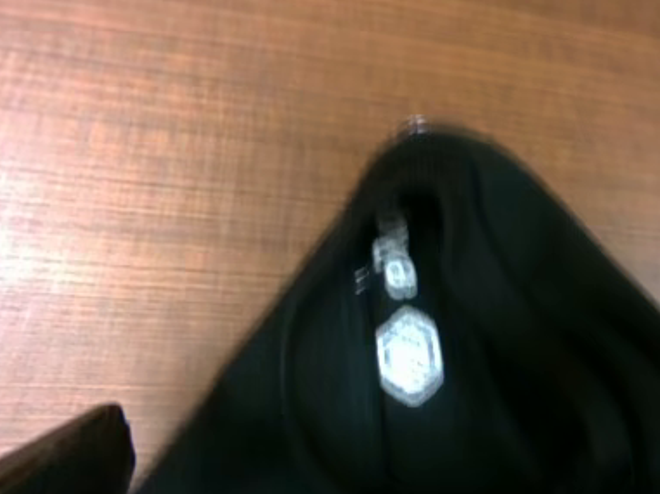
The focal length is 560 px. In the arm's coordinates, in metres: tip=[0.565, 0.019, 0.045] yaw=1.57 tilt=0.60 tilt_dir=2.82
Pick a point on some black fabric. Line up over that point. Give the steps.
Black fabric: at (532, 456)
Going straight down, the gripper lands at: (362, 385)
Offset right in the picture ≈ 0.047 m
Offset up in the picture ≈ -0.020 m
Picture right, in the arm's axes = (cos(yaw), sin(yaw)) = (cos(1.57), sin(1.57)) = (0.001, 1.000)
Picture up, in the arm's axes = (-sin(yaw), cos(yaw)) = (-1.000, 0.001)
Move = offset right × picture right + offset up × picture up = 0.047 × (0.001, 1.000) + (-0.020) × (-1.000, 0.001) = (0.020, 0.047) m
Target = tip + move = (0.565, 0.019) + (0.020, 0.047) = (0.585, 0.066) m
Distance to move = √(0.020² + 0.047²) = 0.051 m
Lined up already (within 0.02 m)? 0.051 ≥ 0.02, so no
